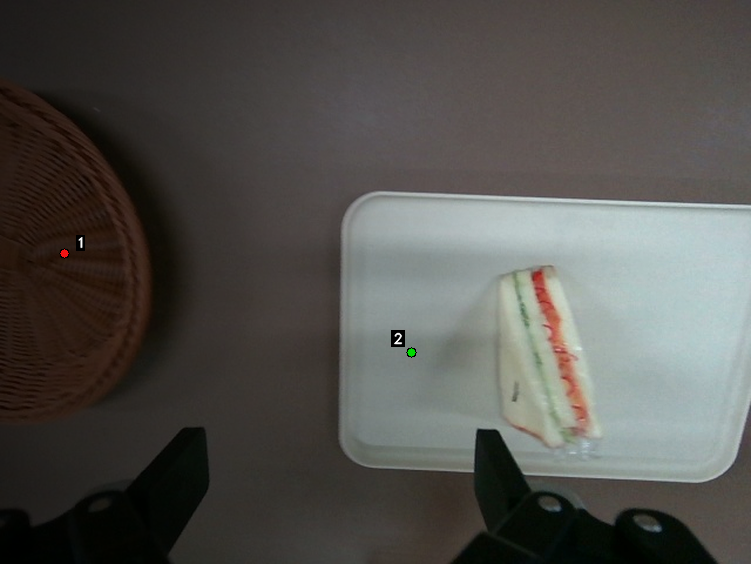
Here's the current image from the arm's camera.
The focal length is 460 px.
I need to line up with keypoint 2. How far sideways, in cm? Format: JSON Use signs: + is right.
{"right_cm": 4.4}
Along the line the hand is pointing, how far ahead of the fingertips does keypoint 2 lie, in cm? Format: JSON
{"answer_cm": 25.4}
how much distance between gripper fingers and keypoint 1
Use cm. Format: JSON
{"answer_cm": 36.1}
